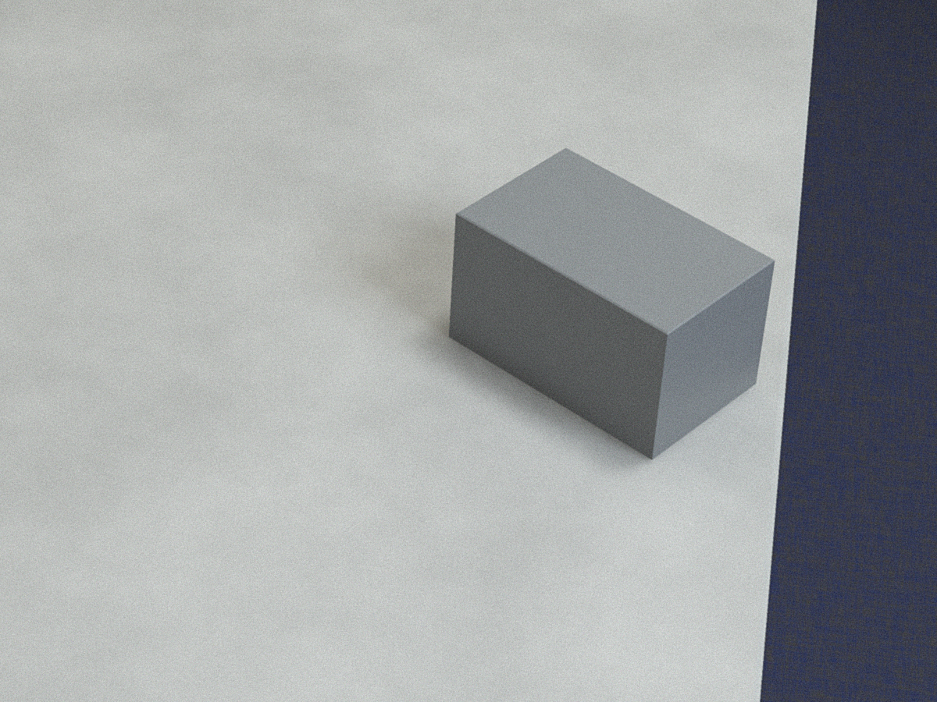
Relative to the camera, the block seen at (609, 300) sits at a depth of 76.4 centimetres.
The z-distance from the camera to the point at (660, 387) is 76.5 centimetres.
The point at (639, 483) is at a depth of 77.5 centimetres.
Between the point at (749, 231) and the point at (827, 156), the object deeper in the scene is the point at (827, 156).
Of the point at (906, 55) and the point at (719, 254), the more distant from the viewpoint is the point at (906, 55).
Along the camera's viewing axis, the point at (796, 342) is 212.4 centimetres out.
